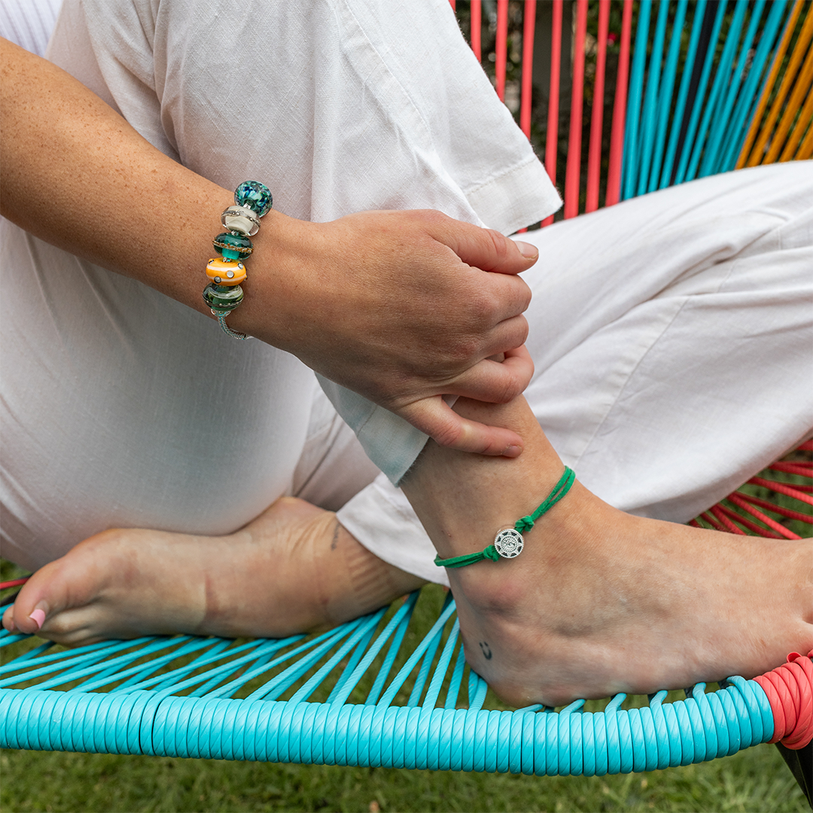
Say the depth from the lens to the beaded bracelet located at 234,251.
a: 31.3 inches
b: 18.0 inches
b
